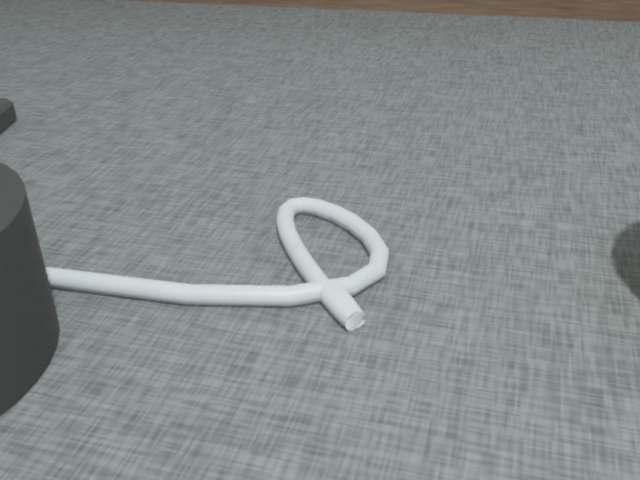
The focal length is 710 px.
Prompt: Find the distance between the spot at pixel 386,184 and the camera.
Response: 12.3in

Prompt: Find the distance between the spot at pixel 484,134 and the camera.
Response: 14.2in

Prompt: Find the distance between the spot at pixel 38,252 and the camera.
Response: 8.2in

